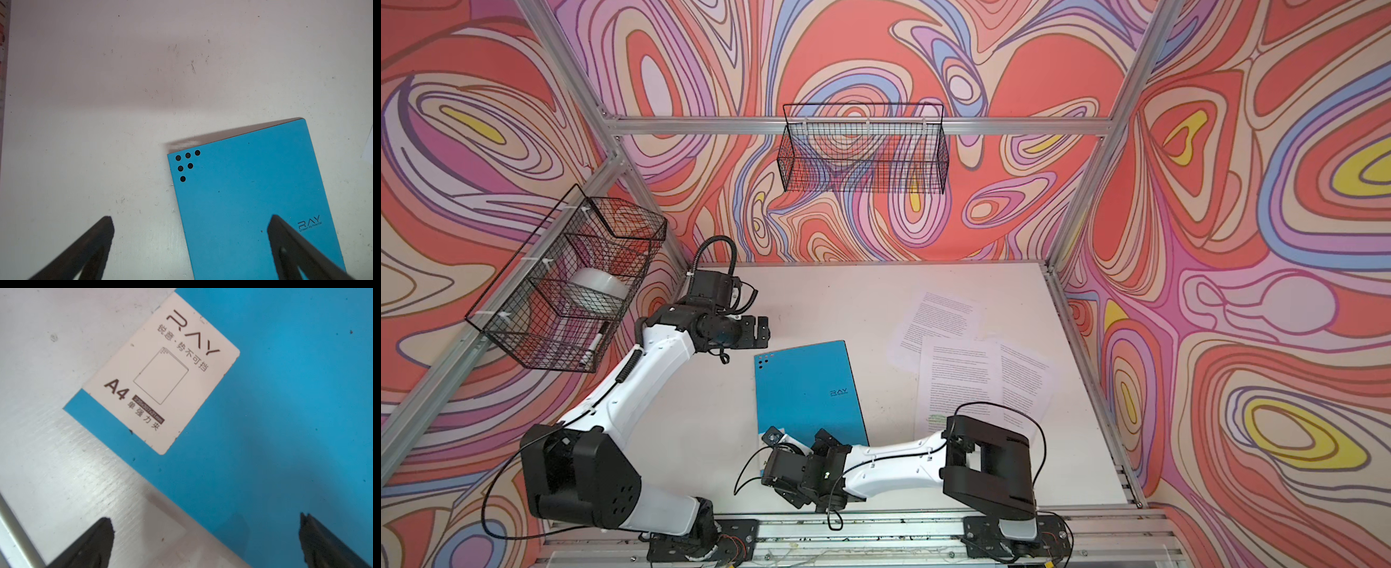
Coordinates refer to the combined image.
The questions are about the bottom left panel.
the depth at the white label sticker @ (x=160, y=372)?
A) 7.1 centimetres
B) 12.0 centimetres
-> B
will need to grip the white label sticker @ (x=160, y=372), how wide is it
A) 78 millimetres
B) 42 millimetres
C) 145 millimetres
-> A
